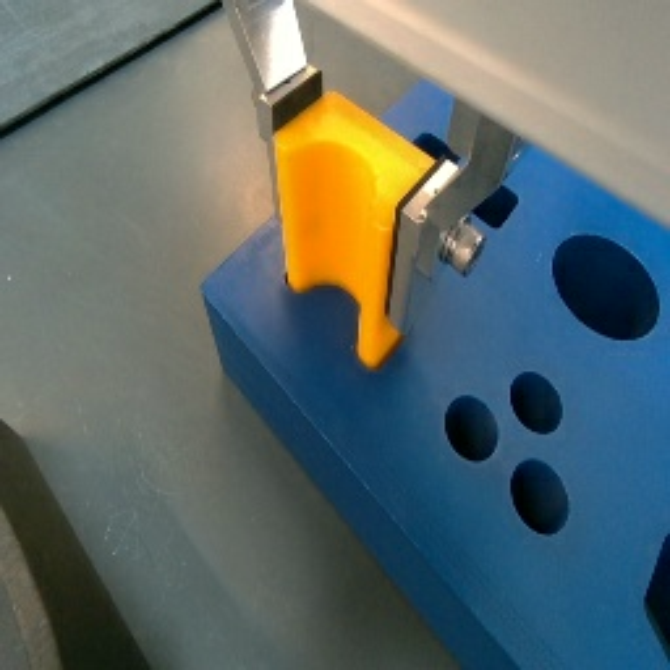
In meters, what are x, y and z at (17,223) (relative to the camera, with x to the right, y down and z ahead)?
(-0.188, -0.050, 0.245)

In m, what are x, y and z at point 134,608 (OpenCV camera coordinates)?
(-0.076, 0.081, 0.160)

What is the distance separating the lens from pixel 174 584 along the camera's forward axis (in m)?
0.16

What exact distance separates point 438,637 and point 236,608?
3.12 inches

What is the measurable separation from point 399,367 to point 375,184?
0.175ft

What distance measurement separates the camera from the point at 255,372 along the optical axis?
0.17 metres

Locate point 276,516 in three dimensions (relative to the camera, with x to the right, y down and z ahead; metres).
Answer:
(-0.022, 0.059, 0.176)

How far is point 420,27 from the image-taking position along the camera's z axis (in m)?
0.07

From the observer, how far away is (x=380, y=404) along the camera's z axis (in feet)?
0.47

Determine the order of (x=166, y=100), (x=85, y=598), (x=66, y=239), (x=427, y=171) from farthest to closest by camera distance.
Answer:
1. (x=166, y=100)
2. (x=66, y=239)
3. (x=85, y=598)
4. (x=427, y=171)

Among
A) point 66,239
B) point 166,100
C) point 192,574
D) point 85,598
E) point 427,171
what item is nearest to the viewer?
point 427,171

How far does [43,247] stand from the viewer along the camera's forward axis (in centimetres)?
23.7

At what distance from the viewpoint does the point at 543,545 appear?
0.12 metres

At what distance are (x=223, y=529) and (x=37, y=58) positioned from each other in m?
0.29

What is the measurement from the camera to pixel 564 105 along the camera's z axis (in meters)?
0.06

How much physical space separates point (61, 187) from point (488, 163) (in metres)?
0.27

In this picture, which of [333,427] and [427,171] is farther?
[333,427]

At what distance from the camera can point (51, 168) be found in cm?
26.6

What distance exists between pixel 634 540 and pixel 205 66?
0.34m

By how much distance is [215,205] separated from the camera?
254 millimetres

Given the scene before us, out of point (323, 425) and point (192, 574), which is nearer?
point (323, 425)

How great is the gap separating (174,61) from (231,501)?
27.0 centimetres

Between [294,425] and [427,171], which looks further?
[294,425]
